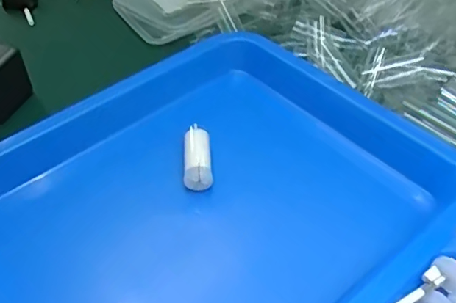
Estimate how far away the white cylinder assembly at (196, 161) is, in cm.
37.8
